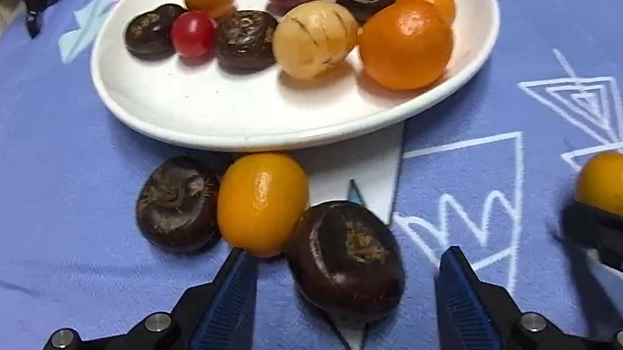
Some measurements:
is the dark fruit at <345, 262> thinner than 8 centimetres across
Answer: Yes
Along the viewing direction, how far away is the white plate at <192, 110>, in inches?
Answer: Its depth is about 6.6 inches.
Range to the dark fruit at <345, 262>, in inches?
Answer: I'd say 4.1 inches.
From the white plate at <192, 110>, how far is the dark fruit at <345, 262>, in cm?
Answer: About 11.6 centimetres apart.
